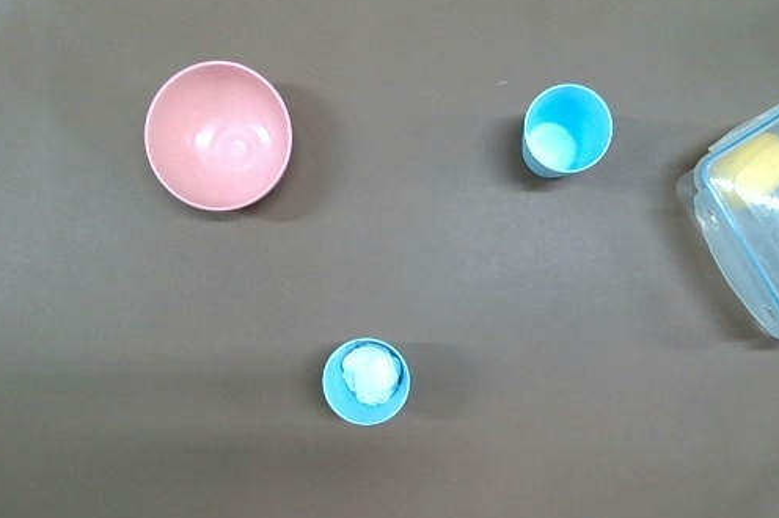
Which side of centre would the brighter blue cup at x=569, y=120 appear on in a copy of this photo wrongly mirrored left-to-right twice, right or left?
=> Right.
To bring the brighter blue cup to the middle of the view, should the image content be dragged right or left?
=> Left.
